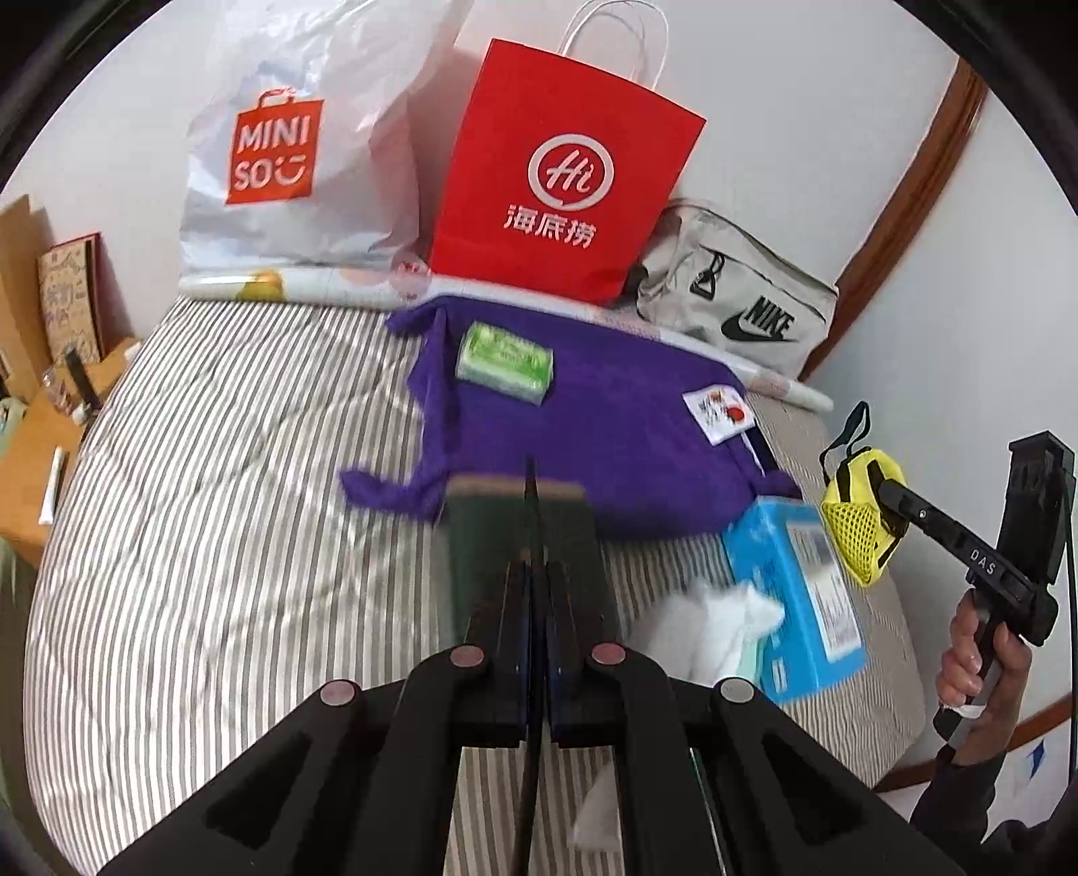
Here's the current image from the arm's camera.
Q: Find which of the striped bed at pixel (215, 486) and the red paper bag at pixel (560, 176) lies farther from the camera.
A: The red paper bag
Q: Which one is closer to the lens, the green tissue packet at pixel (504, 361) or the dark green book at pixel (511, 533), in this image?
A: The dark green book
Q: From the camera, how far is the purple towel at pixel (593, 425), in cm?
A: Approx. 34.8cm
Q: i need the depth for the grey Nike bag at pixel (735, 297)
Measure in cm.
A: Approx. 44.0cm
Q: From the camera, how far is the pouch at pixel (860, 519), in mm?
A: Approx. 173mm
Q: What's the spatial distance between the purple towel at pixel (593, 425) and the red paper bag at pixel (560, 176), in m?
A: Approx. 0.251m
